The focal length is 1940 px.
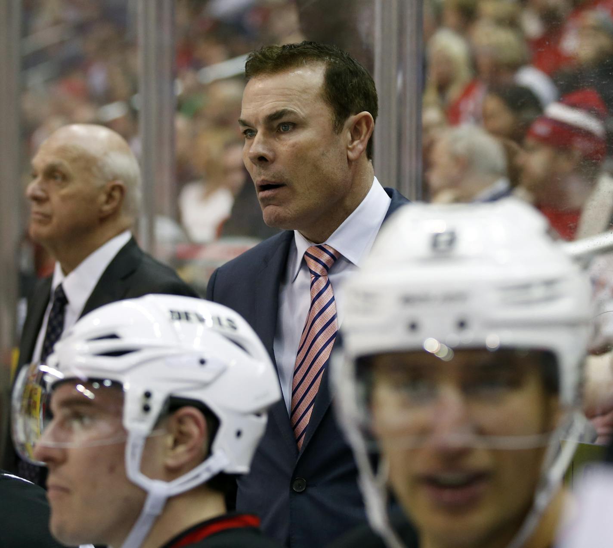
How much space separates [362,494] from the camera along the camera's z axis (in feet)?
14.1

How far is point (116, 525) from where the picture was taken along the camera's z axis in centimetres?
302

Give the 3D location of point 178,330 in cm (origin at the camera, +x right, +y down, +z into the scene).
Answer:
(-21, 9, 318)

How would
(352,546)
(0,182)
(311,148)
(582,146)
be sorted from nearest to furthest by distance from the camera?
(352,546)
(311,148)
(582,146)
(0,182)

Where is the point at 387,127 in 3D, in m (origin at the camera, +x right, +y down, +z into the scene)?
(0.30, -0.55, 7.26)

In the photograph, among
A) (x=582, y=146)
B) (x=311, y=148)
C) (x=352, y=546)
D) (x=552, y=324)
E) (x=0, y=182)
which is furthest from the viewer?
(x=0, y=182)

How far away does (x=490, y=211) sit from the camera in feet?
7.90

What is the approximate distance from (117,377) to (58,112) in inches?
320

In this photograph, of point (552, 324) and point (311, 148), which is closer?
point (552, 324)

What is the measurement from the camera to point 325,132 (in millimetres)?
4988

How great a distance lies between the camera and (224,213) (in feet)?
29.4

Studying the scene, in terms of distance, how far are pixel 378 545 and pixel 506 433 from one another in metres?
0.42

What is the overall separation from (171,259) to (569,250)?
12.0 ft

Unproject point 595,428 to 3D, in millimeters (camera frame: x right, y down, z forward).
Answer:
(699, 373, 4687)

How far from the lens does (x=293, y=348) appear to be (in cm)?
476

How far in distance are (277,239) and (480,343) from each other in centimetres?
304

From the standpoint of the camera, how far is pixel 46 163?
6.70 meters

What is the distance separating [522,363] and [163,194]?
7230 millimetres

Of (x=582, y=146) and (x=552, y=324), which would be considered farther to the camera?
(x=582, y=146)

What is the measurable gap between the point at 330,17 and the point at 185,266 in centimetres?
189

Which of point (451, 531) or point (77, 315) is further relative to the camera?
point (77, 315)

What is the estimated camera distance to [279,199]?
484cm

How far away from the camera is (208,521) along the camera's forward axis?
2.96m
